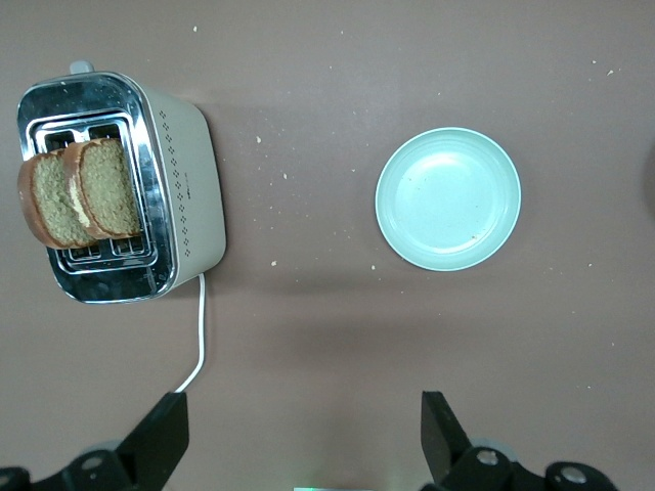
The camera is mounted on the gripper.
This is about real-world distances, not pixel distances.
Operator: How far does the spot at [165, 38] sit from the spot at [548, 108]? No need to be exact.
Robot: 544 millimetres
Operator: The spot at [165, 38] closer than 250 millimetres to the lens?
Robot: Nope
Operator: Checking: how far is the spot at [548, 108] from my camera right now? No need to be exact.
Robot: 534 millimetres
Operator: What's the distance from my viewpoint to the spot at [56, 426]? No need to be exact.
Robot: 697 millimetres
